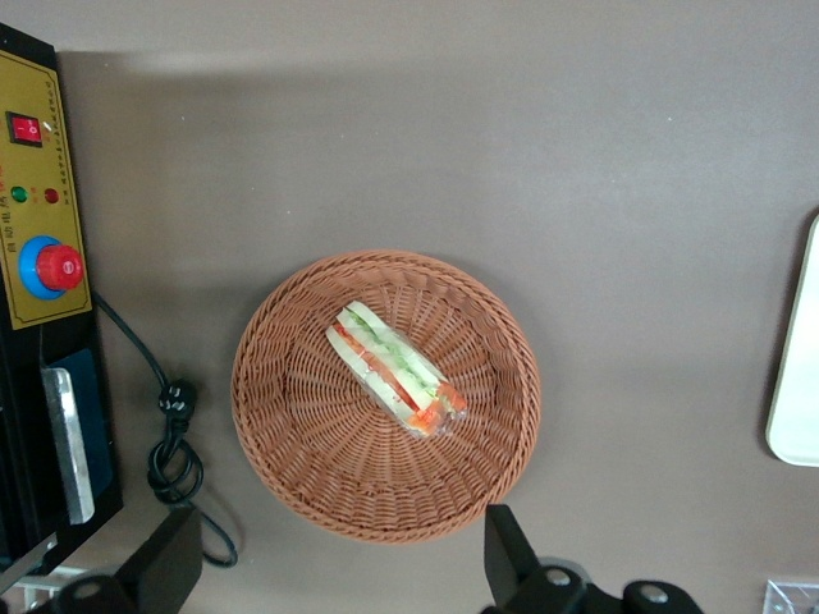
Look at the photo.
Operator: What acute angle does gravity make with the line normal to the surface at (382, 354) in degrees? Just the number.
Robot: 47
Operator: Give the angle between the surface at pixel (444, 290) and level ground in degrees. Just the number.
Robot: 58
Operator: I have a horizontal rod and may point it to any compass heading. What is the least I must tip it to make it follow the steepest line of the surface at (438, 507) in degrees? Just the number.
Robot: 52
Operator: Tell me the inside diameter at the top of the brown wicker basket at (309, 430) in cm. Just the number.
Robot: 27.2
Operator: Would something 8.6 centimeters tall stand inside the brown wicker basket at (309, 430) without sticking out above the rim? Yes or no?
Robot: No
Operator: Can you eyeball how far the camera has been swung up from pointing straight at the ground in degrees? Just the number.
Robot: 11
